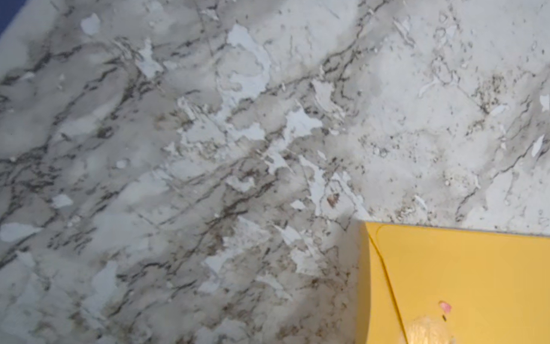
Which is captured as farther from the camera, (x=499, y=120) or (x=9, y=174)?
(x=499, y=120)

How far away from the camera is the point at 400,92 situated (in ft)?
0.545

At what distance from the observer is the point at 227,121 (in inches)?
6.16

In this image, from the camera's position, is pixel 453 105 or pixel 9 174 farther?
pixel 453 105

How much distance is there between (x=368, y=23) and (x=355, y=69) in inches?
0.82

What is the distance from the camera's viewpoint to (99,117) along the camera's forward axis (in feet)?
0.500

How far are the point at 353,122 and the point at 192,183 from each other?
6.4cm

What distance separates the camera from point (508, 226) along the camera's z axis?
0.160 meters

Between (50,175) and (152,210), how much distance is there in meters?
0.030

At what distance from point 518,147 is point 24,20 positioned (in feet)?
0.622

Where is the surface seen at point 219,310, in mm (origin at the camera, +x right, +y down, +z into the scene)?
(-17, 44, 144)

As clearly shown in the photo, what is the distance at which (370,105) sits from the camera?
0.164 meters

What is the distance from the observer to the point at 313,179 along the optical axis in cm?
15.5

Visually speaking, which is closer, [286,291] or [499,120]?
[286,291]

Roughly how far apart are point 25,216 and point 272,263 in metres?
0.073

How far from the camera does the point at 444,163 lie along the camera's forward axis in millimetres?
162

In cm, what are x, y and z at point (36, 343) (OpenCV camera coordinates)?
(-6.7, 4.8, 13.8)

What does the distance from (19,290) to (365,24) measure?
0.147 m

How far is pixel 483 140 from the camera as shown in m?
0.166

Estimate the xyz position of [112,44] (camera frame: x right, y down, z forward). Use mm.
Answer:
(-50, -38, 158)

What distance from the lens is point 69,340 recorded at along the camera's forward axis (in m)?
0.139
